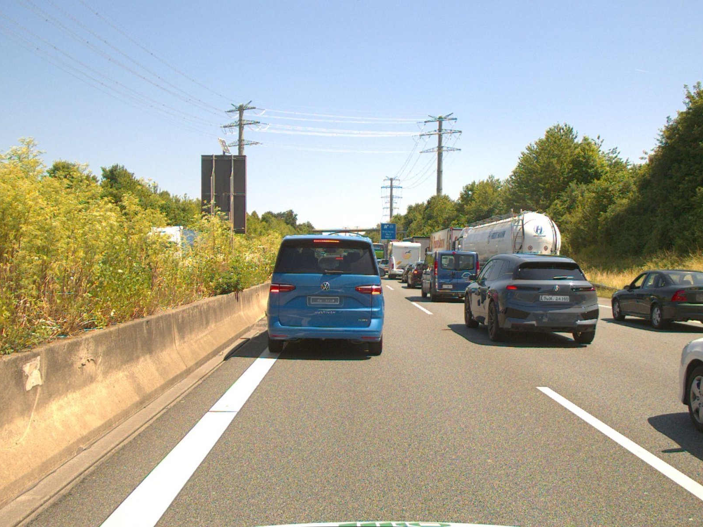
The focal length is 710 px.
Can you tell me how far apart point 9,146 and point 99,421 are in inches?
103

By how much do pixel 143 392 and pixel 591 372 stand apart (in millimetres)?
6104

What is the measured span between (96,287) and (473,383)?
4.76 m

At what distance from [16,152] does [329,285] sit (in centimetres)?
506

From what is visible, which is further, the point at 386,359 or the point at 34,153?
the point at 386,359

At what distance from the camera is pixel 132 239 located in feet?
30.5

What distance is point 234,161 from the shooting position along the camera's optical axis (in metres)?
19.8

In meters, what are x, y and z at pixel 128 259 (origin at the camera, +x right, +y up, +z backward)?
(-2.71, 0.04, -8.63)

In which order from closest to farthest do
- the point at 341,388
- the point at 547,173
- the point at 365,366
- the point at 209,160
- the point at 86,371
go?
the point at 86,371 → the point at 341,388 → the point at 365,366 → the point at 209,160 → the point at 547,173

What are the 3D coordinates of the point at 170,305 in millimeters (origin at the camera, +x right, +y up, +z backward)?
(-2597, -578, -10207)

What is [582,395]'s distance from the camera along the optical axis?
827cm

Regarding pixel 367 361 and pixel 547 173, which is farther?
pixel 547 173

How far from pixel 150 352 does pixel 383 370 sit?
3246 millimetres

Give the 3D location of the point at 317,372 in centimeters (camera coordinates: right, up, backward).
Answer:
(-46, -142, -978)

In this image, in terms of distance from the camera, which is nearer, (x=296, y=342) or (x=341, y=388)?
(x=341, y=388)

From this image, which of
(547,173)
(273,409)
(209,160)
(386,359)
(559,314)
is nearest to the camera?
(273,409)

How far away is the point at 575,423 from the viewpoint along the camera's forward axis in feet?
22.4

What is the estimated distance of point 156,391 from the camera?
315 inches

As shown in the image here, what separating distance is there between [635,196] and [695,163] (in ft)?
24.6

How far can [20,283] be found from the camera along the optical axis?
587 centimetres

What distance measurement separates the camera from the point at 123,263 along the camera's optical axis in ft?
26.0

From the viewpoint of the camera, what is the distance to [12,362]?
5.07m

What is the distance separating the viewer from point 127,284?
8.41 metres
